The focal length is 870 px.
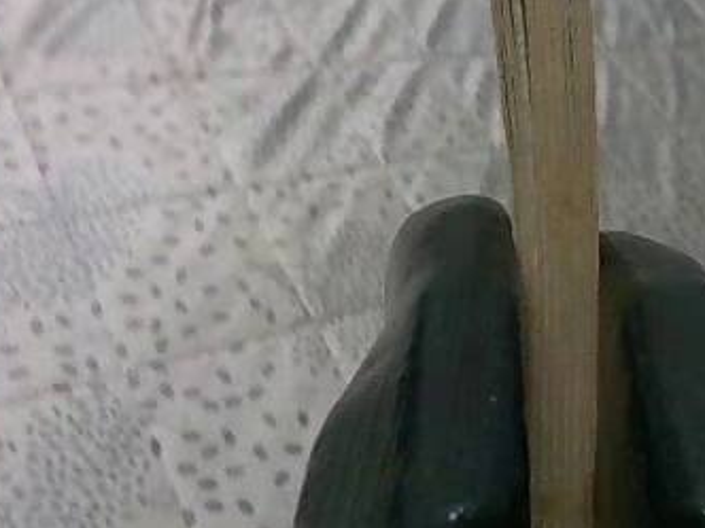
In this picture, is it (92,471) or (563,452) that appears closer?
(563,452)

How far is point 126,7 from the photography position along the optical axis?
0.61 m

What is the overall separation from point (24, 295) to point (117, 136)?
0.401 feet

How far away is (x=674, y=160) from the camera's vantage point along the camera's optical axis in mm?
681

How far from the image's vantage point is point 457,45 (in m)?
0.69

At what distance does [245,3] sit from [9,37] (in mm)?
165

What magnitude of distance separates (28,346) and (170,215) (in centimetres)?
10.7

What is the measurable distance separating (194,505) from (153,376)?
0.226 feet

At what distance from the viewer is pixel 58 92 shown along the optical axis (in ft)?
1.80

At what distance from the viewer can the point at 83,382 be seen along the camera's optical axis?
440 millimetres

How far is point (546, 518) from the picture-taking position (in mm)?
72

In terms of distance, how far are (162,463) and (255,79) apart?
0.923 feet

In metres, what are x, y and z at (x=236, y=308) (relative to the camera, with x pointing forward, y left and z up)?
(0.485, 0.061, -0.023)

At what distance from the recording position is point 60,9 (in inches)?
23.38

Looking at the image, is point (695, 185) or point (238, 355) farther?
point (695, 185)

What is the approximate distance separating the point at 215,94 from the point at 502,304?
1.762 feet

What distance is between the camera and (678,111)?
72.9 centimetres

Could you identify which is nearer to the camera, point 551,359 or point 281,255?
point 551,359

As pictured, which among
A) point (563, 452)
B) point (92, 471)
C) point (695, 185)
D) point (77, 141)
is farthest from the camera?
point (695, 185)

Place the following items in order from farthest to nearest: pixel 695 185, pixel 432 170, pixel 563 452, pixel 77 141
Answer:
pixel 695 185
pixel 432 170
pixel 77 141
pixel 563 452

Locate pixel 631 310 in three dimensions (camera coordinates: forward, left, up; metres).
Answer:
(0.068, -0.022, -0.004)

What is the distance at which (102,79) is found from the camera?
1.855 ft

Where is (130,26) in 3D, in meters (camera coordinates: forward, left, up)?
(0.601, 0.148, 0.161)
